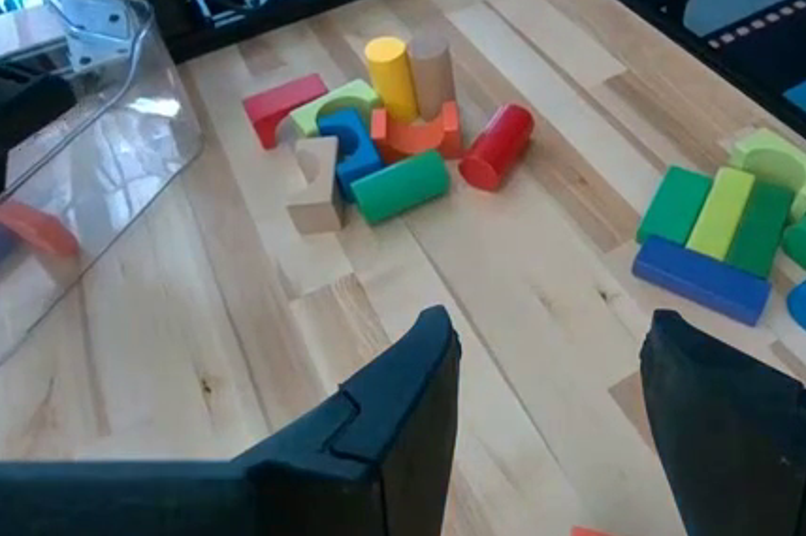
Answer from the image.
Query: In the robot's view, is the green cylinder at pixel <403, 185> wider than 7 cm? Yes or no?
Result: No
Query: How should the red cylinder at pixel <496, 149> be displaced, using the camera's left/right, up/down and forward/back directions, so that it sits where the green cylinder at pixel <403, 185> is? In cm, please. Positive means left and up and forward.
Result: (6.0, -2.5, -1.3)
